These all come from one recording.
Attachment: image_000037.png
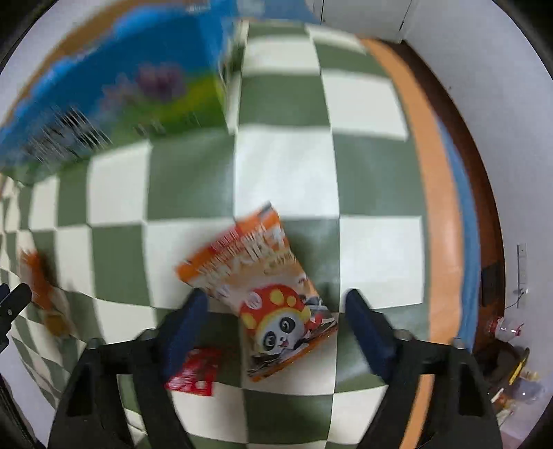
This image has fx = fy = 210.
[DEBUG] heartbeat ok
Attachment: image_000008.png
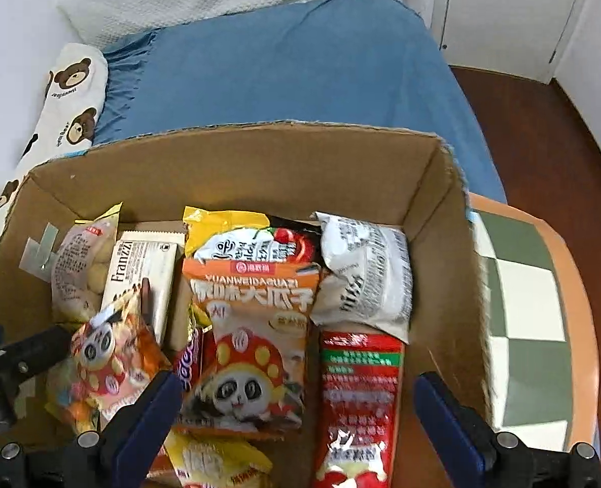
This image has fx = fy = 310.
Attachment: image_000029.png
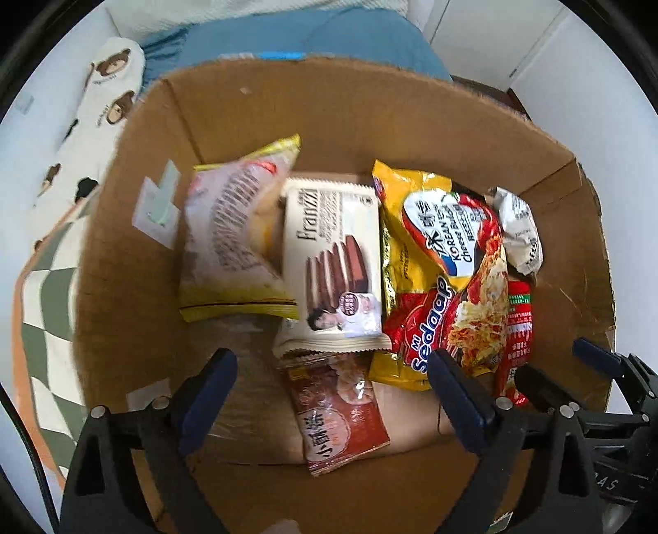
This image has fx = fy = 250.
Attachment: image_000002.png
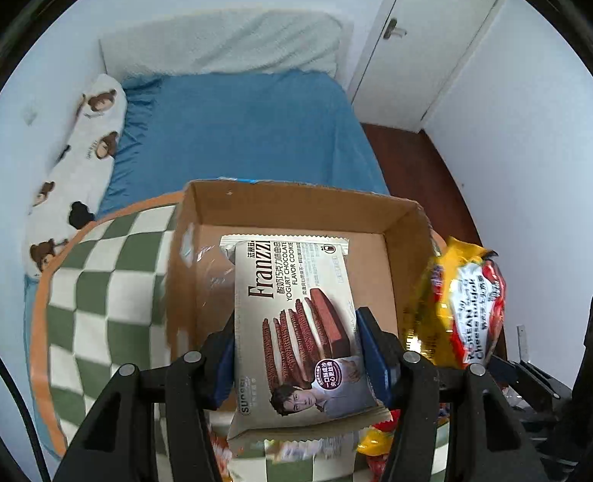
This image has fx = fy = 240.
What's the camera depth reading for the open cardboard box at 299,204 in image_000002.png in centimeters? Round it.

Estimated at 29 cm.

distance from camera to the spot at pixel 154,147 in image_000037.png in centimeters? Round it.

Looks like 18 cm.

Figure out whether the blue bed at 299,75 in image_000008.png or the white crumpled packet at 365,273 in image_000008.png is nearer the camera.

The white crumpled packet is nearer the lens.

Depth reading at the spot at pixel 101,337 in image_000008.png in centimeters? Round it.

It's roughly 18 cm from the lens.

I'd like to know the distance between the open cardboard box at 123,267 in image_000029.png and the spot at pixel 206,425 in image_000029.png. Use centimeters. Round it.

I get 8 cm.

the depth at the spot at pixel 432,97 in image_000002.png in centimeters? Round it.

About 148 cm from the camera.

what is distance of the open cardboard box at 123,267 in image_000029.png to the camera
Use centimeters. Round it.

Close to 9 cm.

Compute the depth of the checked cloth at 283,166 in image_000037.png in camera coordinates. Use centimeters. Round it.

The checked cloth at 283,166 in image_000037.png sits about 17 cm away.

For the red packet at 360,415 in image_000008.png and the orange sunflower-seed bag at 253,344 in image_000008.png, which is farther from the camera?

The red packet, by depth.

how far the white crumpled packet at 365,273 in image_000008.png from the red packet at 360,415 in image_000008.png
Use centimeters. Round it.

I get 11 cm.

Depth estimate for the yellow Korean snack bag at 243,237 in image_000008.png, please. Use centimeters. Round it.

Maybe 25 cm.

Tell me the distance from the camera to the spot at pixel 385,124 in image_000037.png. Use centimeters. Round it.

Close to 17 cm.

